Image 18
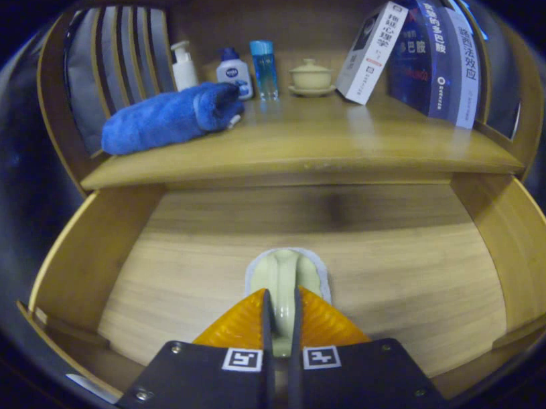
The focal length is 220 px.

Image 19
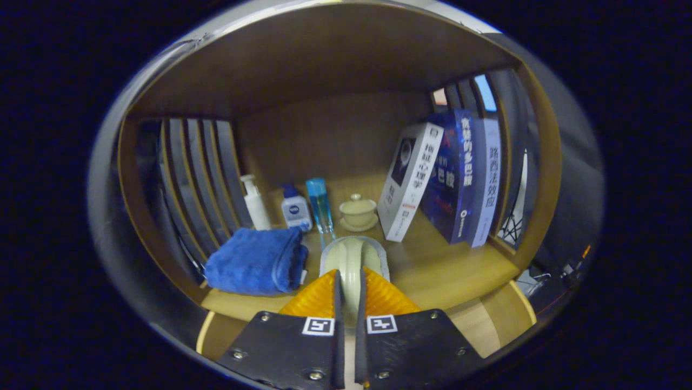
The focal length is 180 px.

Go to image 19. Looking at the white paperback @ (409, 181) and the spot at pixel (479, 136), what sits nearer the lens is the spot at pixel (479, 136).
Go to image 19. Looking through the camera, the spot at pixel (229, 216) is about thirteen inches away.
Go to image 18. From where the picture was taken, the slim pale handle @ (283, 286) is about five inches away.
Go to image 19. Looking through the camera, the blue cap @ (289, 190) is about fifteen inches away.
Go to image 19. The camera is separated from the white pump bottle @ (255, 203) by fifteen inches.
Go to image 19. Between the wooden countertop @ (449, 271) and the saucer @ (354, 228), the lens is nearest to the wooden countertop.
